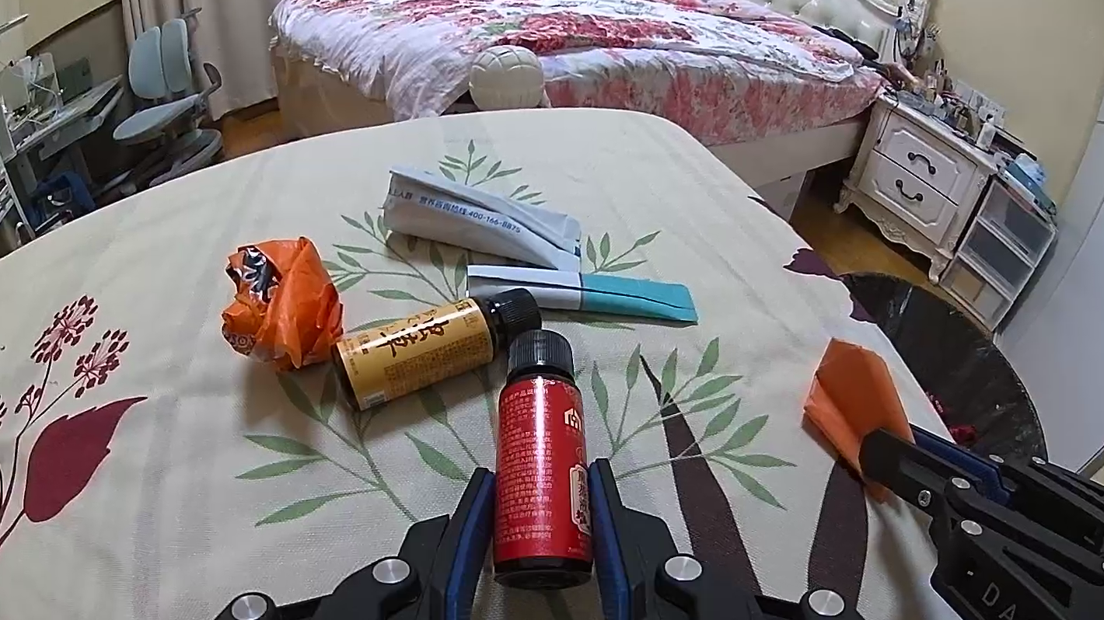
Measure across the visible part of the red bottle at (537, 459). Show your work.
Actual size ≈ 2.1 cm
Edges: (497, 459), (585, 459)
Size in the image = 585 - 497 = 88 px
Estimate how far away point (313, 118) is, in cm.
134.6
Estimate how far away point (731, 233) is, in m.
0.243
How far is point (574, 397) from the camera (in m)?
0.124
